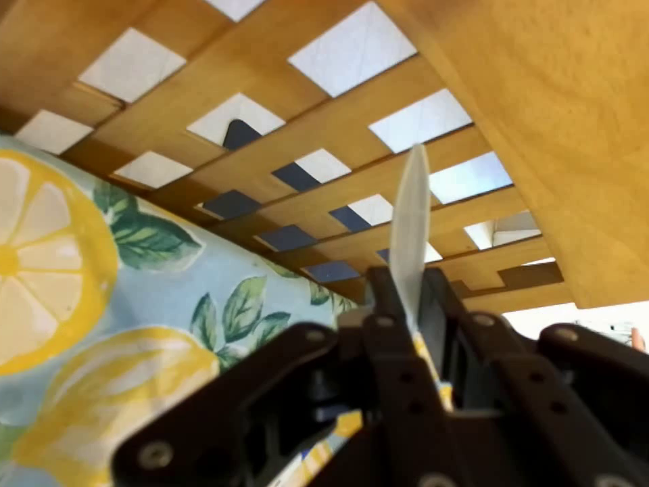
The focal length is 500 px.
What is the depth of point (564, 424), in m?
0.083
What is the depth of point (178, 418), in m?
0.092
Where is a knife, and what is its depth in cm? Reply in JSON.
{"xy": [412, 216], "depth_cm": 16.1}
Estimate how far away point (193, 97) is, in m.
0.205
